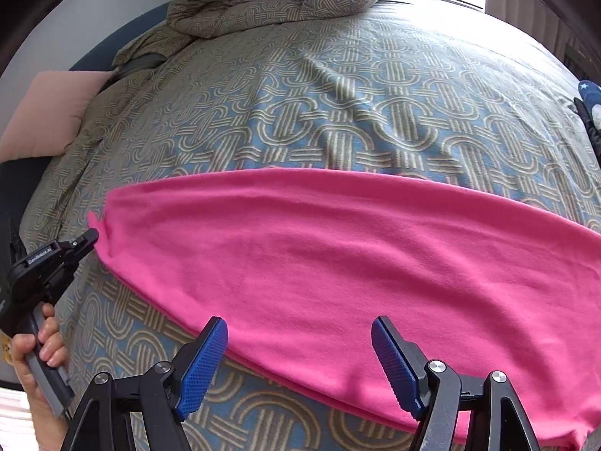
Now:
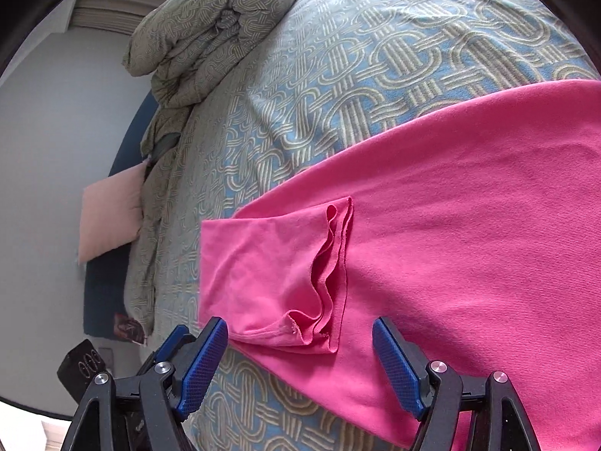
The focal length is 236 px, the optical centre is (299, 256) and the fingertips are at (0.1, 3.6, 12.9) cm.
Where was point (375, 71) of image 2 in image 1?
[490, 137]
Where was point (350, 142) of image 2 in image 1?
[475, 184]
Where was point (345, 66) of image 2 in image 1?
[461, 110]
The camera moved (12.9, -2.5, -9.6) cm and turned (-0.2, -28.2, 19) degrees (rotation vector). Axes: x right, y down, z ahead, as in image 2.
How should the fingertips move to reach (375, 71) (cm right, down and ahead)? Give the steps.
Match in image 1: (490, 137)
Lens distortion: too large to triangulate
Depth by eye ~ 15.1 cm
Right of the camera ~ 6.6 cm
Down from the camera ~ -16.2 cm
From the fingertips = (right, down, depth) - fingertips = (6.6, -16.2, 15.1) - (0.1, 3.6, 12.9) = (6.5, -19.8, 2.2) cm
Between the fingers? no
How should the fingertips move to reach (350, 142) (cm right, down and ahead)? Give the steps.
Match in image 1: (475, 184)
Lens distortion: too large to triangulate
Depth by eye ~ 16.5 cm
Right of the camera ~ 3.9 cm
Down from the camera ~ -8.8 cm
From the fingertips = (right, down, depth) - fingertips = (3.9, -8.8, 16.5) - (0.1, 3.6, 12.9) = (3.8, -12.4, 3.6) cm
Between the fingers? no
